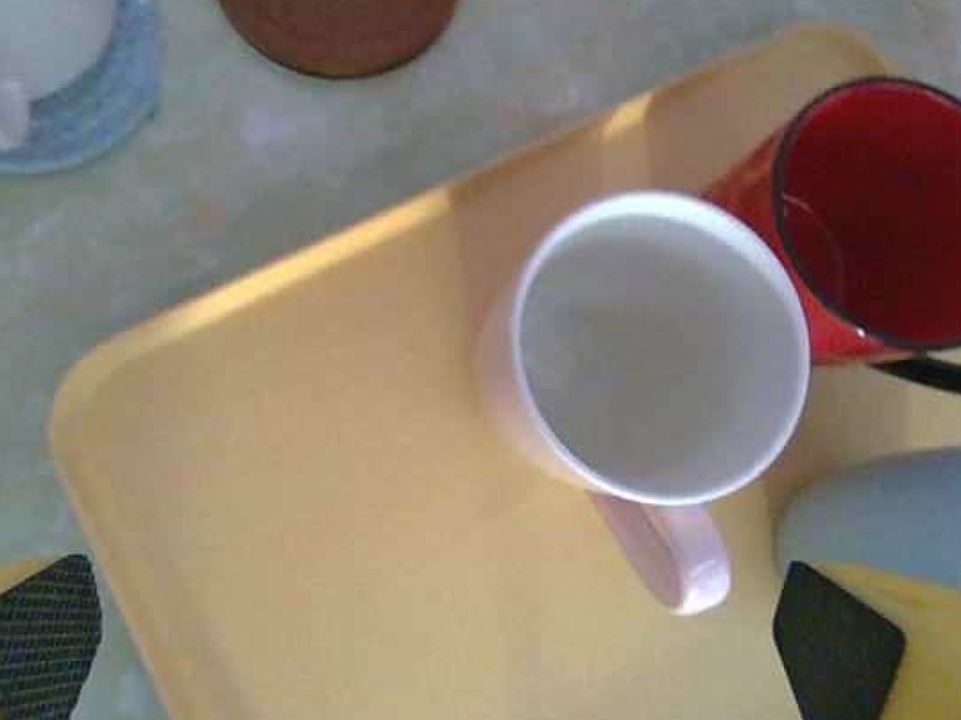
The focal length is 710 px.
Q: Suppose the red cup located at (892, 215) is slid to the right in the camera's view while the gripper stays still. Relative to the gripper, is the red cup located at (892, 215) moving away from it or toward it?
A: Away from it.
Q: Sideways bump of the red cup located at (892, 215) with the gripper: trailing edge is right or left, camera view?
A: Left.
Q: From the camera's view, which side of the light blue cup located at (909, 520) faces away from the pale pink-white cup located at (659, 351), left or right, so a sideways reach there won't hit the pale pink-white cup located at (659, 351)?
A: Right.
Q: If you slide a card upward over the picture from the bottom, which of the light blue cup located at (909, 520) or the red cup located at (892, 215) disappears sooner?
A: The light blue cup.
